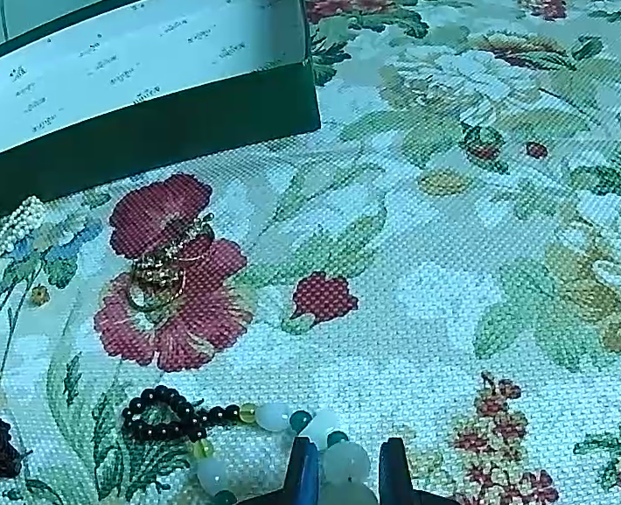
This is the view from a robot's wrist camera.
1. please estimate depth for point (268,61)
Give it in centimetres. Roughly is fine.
I'd estimate 30cm.
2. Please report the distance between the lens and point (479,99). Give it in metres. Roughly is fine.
It's about 0.24m away.
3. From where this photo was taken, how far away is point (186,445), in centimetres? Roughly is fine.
Roughly 15cm from the viewpoint.
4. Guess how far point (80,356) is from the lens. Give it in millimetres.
Depth: 176mm.
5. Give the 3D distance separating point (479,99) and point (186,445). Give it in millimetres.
Just about 196mm.
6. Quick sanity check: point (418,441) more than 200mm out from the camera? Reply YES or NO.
NO.
